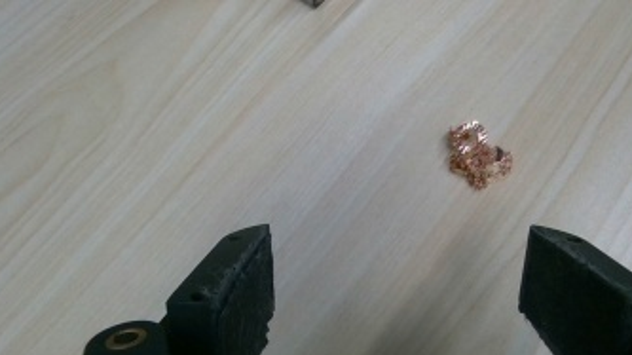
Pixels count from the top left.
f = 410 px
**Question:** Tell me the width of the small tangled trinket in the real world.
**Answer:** approximately 1.6 cm

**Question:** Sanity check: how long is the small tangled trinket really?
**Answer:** approximately 2.4 cm

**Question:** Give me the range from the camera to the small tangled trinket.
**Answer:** approximately 14.8 cm

